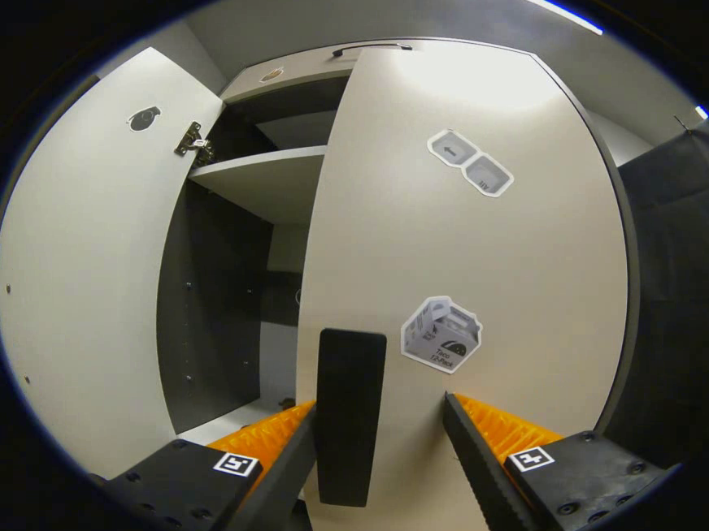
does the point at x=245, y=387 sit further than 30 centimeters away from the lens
yes
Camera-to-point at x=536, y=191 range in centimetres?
Roughly 14.4 centimeters from the viewpoint.
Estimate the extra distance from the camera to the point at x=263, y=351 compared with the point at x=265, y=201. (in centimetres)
By about 7.4 centimeters.
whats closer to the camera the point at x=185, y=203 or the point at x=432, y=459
Closer: the point at x=432, y=459
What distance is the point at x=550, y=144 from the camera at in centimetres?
14.9 centimeters from the camera.
